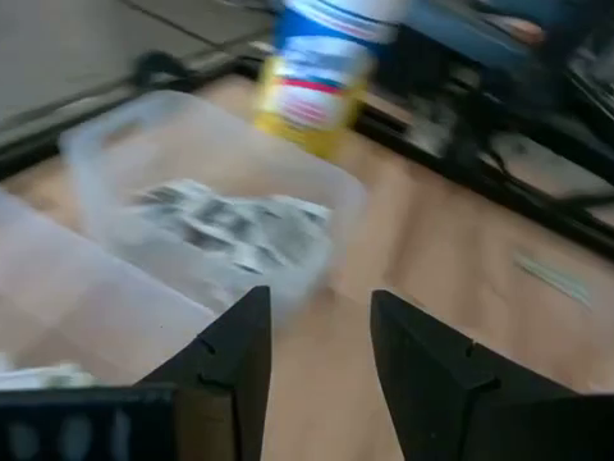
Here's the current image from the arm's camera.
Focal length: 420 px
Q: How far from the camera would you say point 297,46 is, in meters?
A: 0.399 m
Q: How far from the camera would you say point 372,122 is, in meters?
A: 0.629 m
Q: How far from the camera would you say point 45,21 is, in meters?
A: 2.429 m
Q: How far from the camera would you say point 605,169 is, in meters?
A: 0.749 m
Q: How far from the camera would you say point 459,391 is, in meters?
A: 0.064 m
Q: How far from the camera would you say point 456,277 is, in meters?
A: 0.439 m
